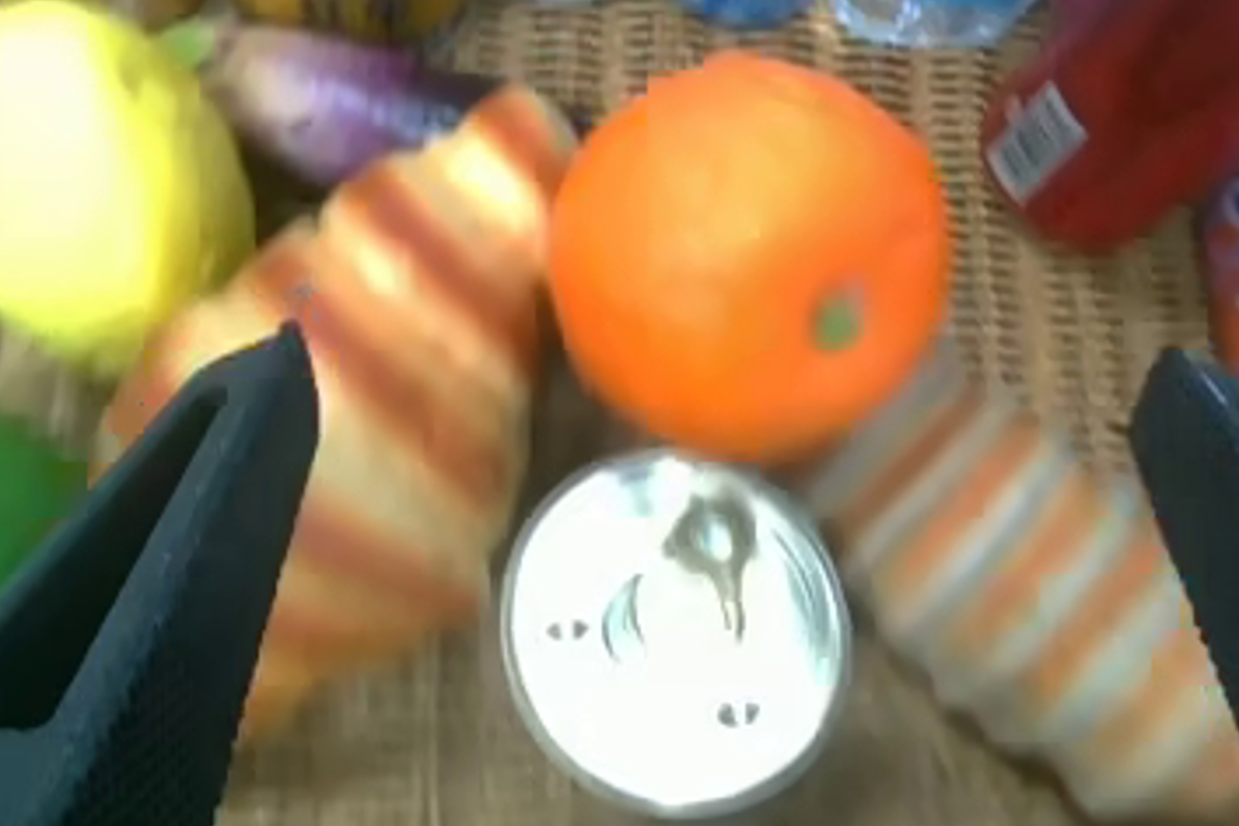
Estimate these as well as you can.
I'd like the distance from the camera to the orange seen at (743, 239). Approximately 18.7 cm.
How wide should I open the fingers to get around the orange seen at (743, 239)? Approximately 7.3 cm.
